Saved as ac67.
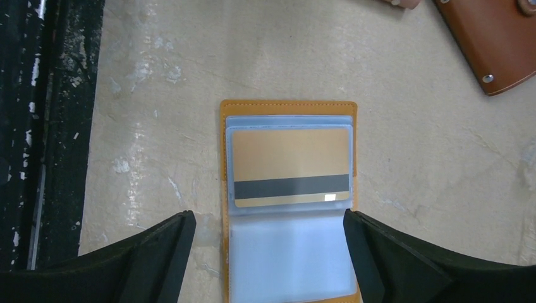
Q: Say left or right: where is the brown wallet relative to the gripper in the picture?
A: Right
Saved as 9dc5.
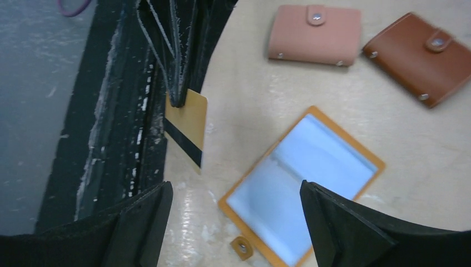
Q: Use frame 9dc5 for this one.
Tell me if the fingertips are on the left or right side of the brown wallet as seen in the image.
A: Left
